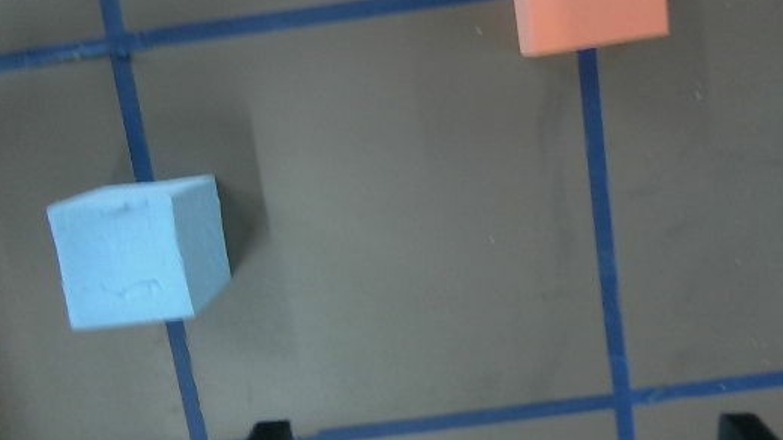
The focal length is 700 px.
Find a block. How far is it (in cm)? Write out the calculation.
Pixel: (140, 248)
Edge pixels: (59, 265), (223, 240)
Size in the image = sqrt((223 - 59)^2 + (265 - 240)^2) = 166 px
True size: about 8.3 cm
Distance = focal length * true size / size in the image = 700 * 8.3 / 166 = 35.0 cm
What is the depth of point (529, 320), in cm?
41.5
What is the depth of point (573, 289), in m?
0.411
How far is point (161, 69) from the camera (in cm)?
39.1
